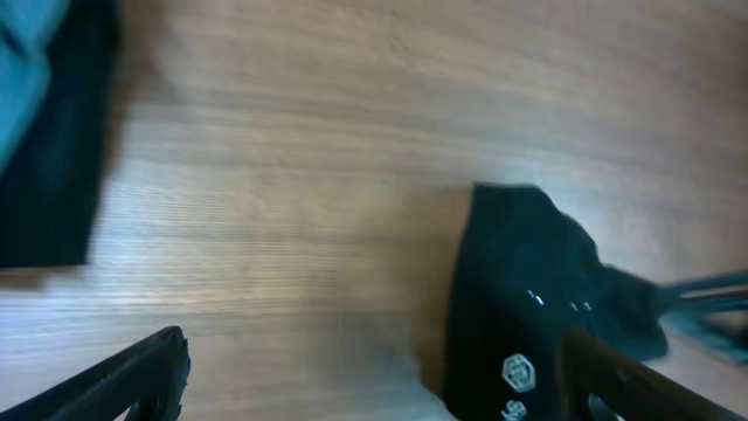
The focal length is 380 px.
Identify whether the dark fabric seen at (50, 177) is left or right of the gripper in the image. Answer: left
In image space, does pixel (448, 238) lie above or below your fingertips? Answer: above
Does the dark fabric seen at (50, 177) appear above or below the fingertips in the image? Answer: above
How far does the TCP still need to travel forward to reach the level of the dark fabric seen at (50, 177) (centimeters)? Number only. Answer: 12.6
